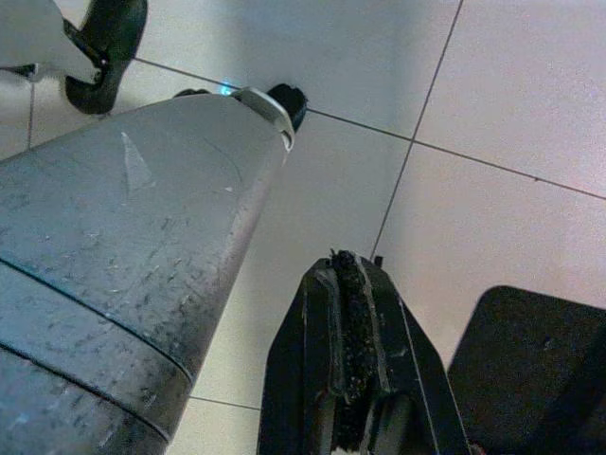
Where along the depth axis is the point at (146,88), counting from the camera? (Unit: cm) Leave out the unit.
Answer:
57.1
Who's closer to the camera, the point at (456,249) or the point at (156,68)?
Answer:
point at (156,68)
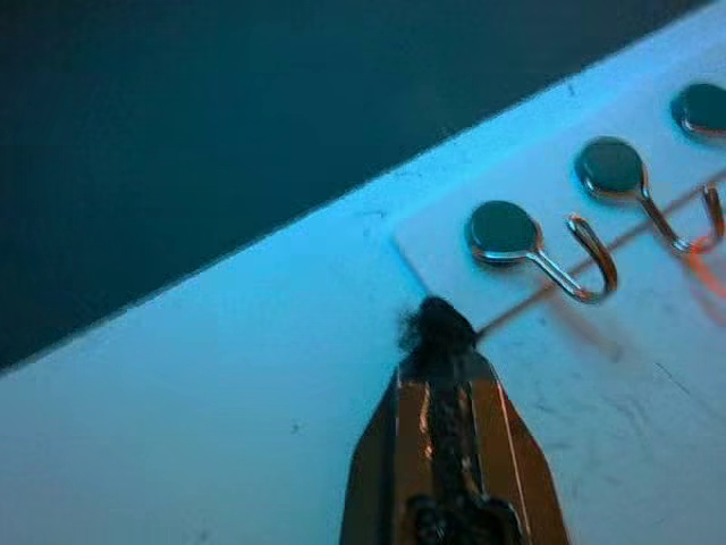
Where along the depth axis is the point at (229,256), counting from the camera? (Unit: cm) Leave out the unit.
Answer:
12.3
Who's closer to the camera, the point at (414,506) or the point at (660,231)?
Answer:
point at (414,506)
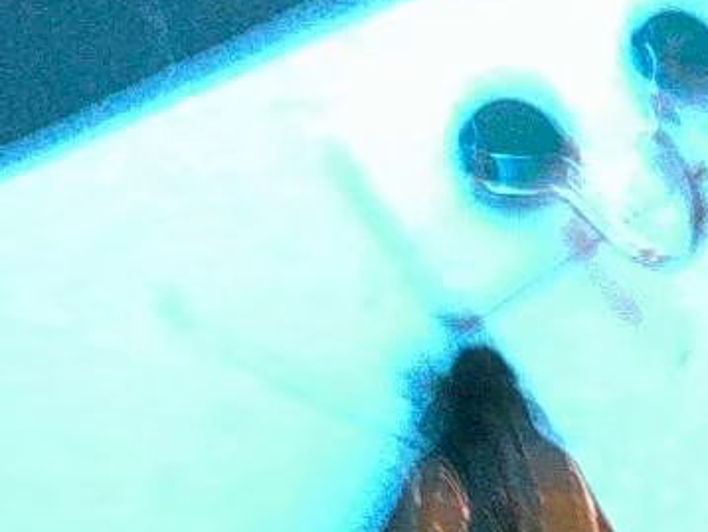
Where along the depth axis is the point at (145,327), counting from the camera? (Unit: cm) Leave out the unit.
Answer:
11.1
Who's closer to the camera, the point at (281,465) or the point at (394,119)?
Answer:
point at (281,465)
